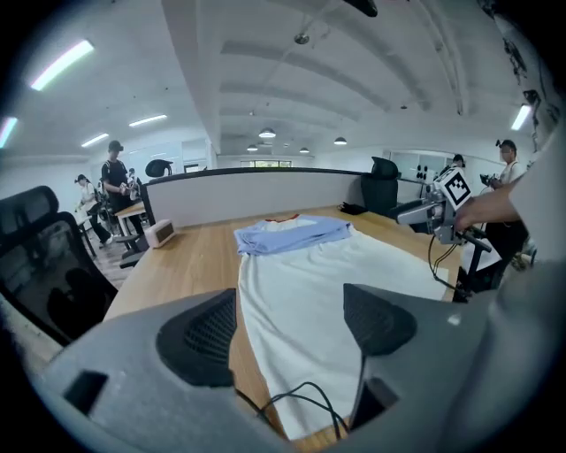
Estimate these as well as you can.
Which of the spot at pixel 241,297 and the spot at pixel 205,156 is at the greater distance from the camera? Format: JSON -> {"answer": "spot at pixel 205,156"}
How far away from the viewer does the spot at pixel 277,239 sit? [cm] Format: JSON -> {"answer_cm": 45.1}
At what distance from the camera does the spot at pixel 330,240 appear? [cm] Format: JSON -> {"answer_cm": 45.1}
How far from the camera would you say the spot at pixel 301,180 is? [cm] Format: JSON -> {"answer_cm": 78.1}
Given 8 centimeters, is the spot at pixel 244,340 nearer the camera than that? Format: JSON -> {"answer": false}
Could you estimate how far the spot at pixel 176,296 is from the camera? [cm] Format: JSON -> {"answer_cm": 22.1}
